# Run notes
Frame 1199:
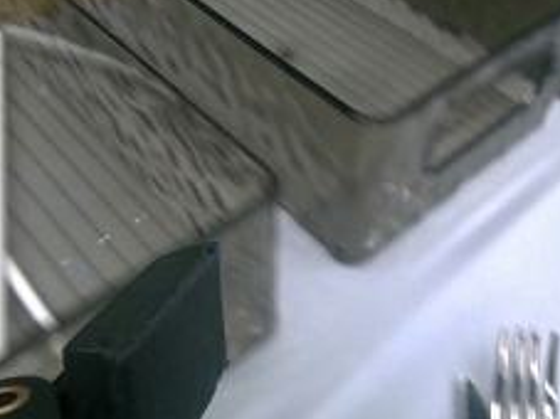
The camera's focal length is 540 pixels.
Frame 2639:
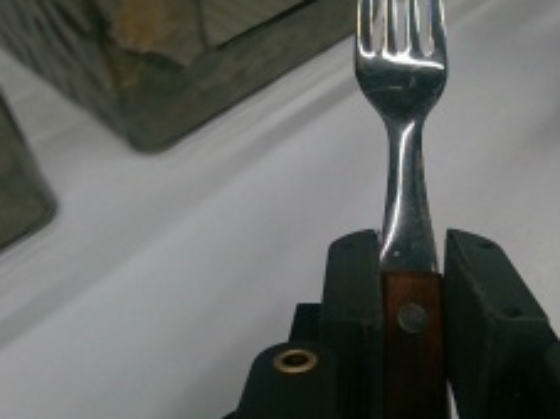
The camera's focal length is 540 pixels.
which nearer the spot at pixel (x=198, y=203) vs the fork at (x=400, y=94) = the fork at (x=400, y=94)
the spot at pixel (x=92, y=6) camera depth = 17.5 centimeters
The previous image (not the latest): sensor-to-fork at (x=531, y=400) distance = 17.9 centimeters
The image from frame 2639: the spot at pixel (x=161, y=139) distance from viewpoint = 22.0 centimeters
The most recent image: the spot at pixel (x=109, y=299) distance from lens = 18.3 centimeters
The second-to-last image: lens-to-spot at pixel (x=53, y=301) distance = 20.9 centimeters
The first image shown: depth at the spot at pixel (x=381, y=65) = 30.5 centimeters
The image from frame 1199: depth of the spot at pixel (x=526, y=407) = 17.6 centimeters
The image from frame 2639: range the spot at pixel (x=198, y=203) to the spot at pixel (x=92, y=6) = 7.2 centimeters
